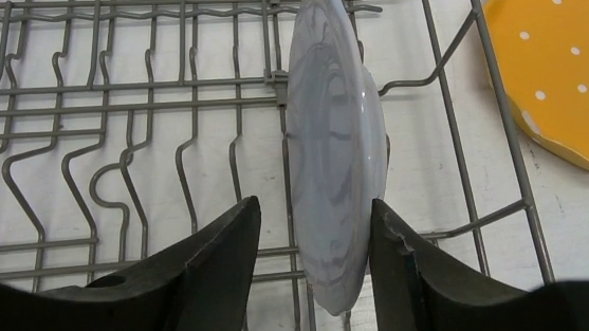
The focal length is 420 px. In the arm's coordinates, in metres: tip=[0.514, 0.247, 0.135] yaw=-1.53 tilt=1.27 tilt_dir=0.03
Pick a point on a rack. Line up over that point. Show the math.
Rack: at (25, 3)
Spot straight below the gripper: (311, 238)
Error right in the picture ~ -0.203 m
Error up in the picture ~ 0.169 m
Picture right, in the arm's axes = (cos(yaw), sin(yaw)) = (cos(-1.53), sin(-1.53)) = (0.041, -0.999)
Picture up, in the arm's axes = (-sin(yaw), cos(yaw)) = (0.999, 0.041)
Move = error right * picture right + error up * picture up = -0.203 * (0.041, -0.999) + 0.169 * (0.999, 0.041) = (0.161, 0.210) m
Target = tip + move = (0.514, 0.247) + (0.161, 0.210) = (0.675, 0.457) m
Length of the move = sqrt(0.161**2 + 0.210**2) = 0.265 m
Lined up before the move (within 0.02 m)? 0.265 >= 0.02, so no
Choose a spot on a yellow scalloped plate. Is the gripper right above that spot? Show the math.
Yellow scalloped plate: at (577, 15)
Spot straight below the gripper: (311, 238)
Error right in the picture ~ 0.206 m
Error up in the picture ~ 0.190 m
Picture right, in the arm's axes = (cos(yaw), sin(yaw)) = (cos(-1.53), sin(-1.53)) = (0.041, -0.999)
Picture up, in the arm's axes = (-sin(yaw), cos(yaw)) = (0.999, 0.041)
Move = error right * picture right + error up * picture up = 0.206 * (0.041, -0.999) + 0.190 * (0.999, 0.041) = (0.198, -0.198) m
Target = tip + move = (0.514, 0.247) + (0.198, -0.198) = (0.712, 0.049) m
Length of the move = sqrt(0.198**2 + (-0.198)**2) = 0.280 m
Lined up (within 0.02 m)? 0.280 >= 0.02, so no
